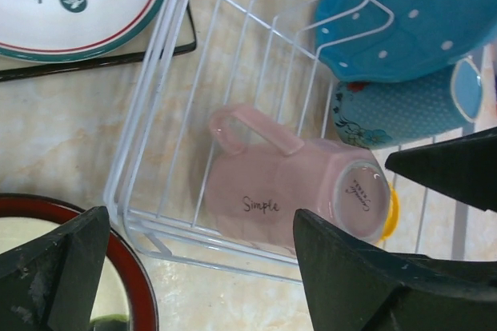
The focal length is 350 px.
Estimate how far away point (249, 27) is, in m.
0.34
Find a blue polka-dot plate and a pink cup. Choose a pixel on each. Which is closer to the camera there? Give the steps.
Blue polka-dot plate: at (434, 19), depth ≈ 26.7 cm
Pink cup: at (293, 173), depth ≈ 20.3 cm
Compare the depths: 20.3 < 26.7
Closer to the camera: pink cup
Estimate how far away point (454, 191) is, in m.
0.21
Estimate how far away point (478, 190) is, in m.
0.20
